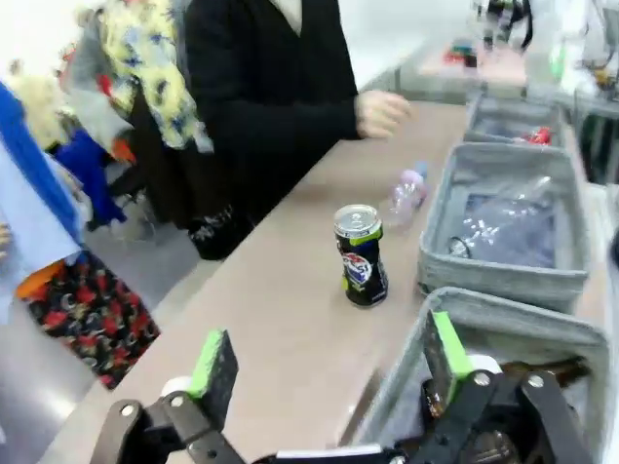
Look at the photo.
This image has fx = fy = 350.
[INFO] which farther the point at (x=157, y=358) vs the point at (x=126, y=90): The point at (x=126, y=90).
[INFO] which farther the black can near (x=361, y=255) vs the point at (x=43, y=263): The point at (x=43, y=263).
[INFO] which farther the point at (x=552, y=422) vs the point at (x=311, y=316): The point at (x=311, y=316).
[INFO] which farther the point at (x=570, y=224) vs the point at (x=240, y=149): The point at (x=240, y=149).
